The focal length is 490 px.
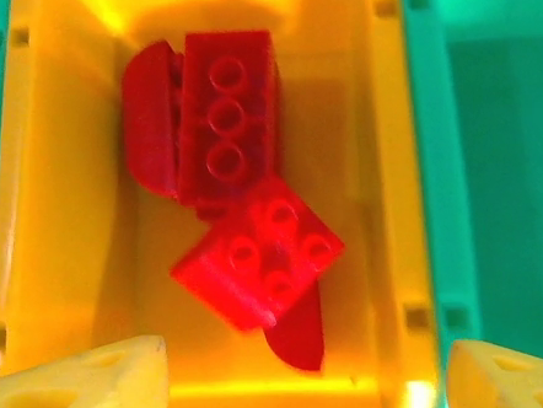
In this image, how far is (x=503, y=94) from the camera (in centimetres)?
20.2

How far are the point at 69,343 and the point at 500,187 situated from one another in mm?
172

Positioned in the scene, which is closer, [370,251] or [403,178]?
[403,178]

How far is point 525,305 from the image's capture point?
0.19 m

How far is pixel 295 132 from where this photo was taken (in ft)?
0.69

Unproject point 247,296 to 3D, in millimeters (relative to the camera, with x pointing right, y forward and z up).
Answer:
(-7, 151, -28)

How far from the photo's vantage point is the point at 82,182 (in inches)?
6.72

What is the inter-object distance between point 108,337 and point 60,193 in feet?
0.19

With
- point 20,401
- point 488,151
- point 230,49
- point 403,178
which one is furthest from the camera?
point 488,151

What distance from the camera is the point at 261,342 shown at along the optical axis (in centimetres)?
20.1

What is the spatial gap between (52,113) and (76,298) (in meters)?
0.06

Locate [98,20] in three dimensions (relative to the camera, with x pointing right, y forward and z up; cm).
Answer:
(-6.4, 18.0, 6.8)

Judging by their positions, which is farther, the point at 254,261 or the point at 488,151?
the point at 488,151

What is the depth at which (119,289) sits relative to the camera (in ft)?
0.64

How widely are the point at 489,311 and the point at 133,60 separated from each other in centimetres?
17.4

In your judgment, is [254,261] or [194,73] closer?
[254,261]

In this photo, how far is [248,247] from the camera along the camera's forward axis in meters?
0.15

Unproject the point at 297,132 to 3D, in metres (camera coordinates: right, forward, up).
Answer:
(0.012, 0.212, 0.032)

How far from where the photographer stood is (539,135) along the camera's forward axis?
197mm

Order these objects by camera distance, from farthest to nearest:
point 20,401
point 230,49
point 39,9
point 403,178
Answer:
point 230,49 > point 39,9 > point 403,178 > point 20,401

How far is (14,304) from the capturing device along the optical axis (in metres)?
0.14

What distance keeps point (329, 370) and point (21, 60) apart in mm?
155

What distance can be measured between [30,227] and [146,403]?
8.0 cm
